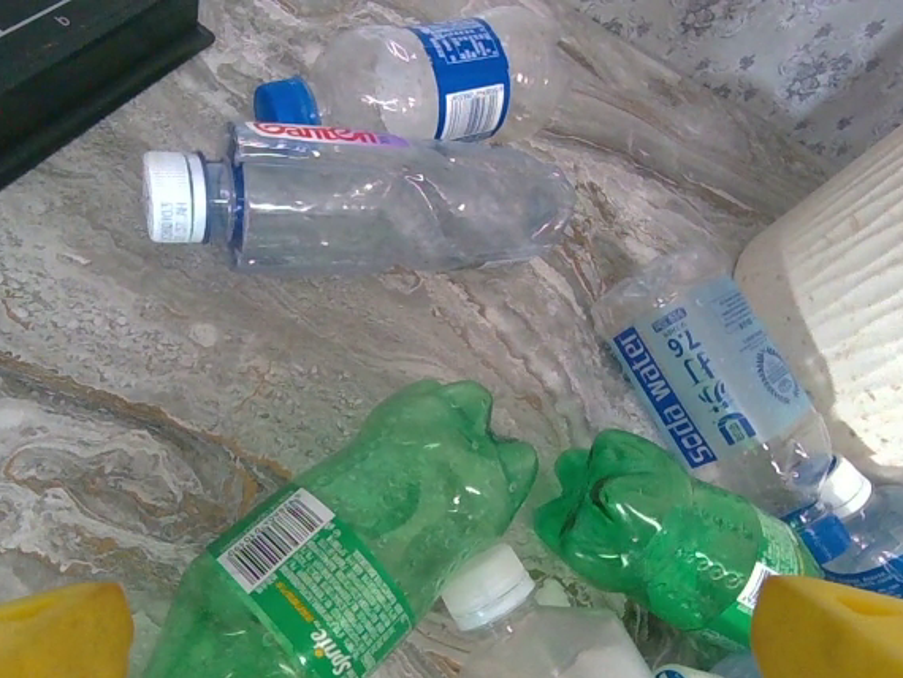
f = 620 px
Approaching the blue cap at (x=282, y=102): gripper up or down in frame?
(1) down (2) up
(2)
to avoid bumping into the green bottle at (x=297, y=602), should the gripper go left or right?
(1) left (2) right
(2)
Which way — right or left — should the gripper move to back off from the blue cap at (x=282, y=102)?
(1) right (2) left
(1)
